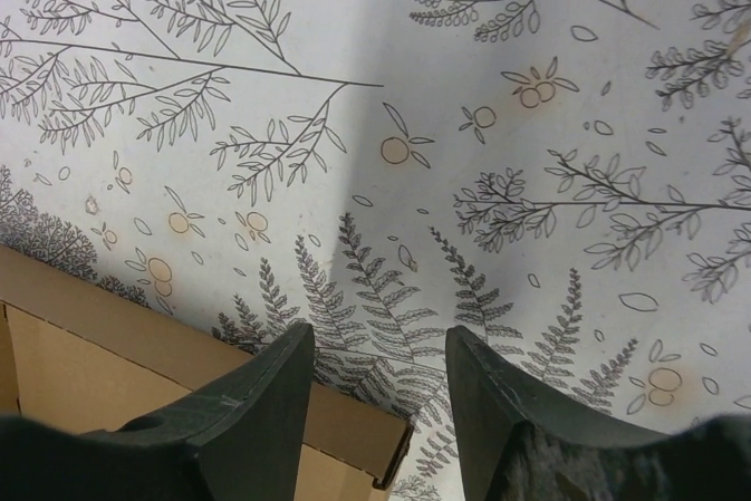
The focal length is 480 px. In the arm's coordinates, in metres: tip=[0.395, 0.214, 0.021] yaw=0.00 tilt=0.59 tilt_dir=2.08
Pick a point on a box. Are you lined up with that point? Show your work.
Box: at (53, 352)
Where the gripper would land: (395, 310)
Error right in the image ≈ -0.170 m
Error up in the image ≈ -0.045 m
Image right, in the arm's axes = (cos(yaw), sin(yaw)) = (cos(0.00), sin(0.00)) = (1.000, 0.000)
Image up, in the arm's axes = (-sin(yaw), cos(yaw)) = (0.000, 1.000)
Move = error right * image right + error up * image up = -0.170 * (1.000, 0.000) + (-0.045) * (0.000, 1.000) = (-0.170, -0.045) m
Goal = tip + move = (0.395, 0.214) + (-0.170, -0.045) = (0.225, 0.169) m
Length of the move = sqrt((-0.170)^2 + (-0.045)^2) = 0.176 m
Lined up (within 0.02 m)? 0.176 >= 0.02, so no
